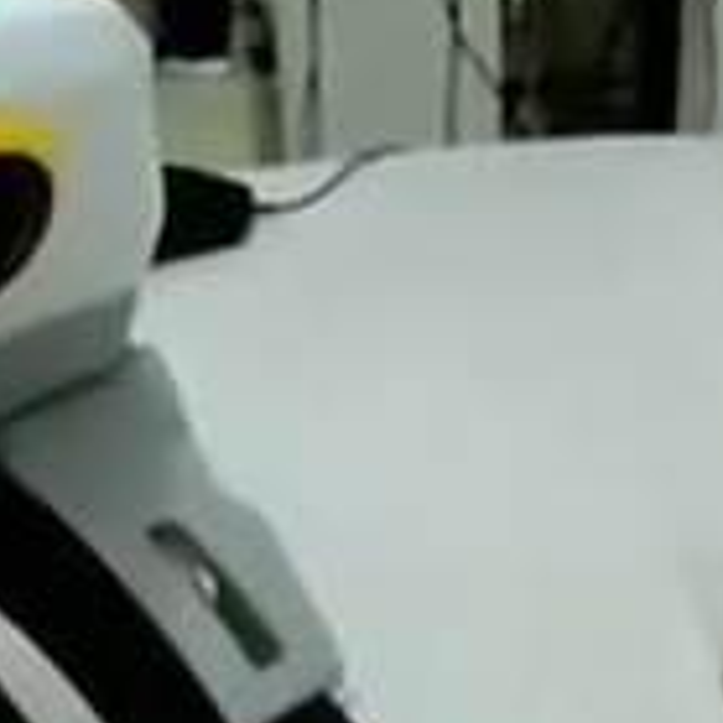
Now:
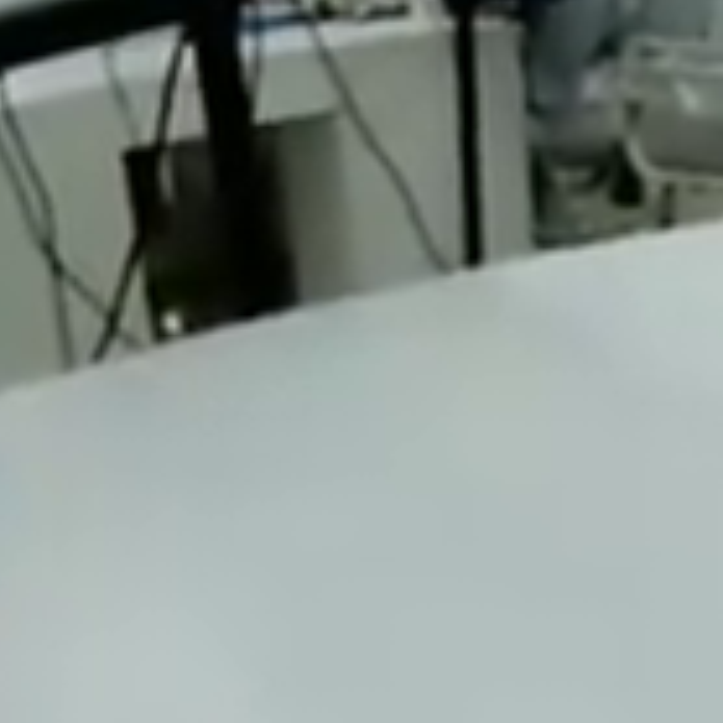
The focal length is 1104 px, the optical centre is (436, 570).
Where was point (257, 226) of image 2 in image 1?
[668, 50]
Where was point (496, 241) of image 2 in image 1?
out of view
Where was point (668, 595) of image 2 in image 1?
out of view
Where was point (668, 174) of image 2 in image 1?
out of view
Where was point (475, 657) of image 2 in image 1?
out of view
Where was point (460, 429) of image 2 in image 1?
out of view
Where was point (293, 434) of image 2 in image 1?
out of view
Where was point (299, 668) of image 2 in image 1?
out of view
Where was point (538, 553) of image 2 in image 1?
out of view
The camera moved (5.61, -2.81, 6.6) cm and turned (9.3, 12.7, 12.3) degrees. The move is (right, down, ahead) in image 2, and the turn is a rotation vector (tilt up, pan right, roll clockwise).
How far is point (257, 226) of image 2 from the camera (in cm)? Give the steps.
Match in image 1: (668, 50)
Lens distortion: too large to triangulate
Estimated depth: about 77.8 cm
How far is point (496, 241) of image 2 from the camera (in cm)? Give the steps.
Match in image 1: out of view, so can't triangulate
Estimated depth: about 207.9 cm
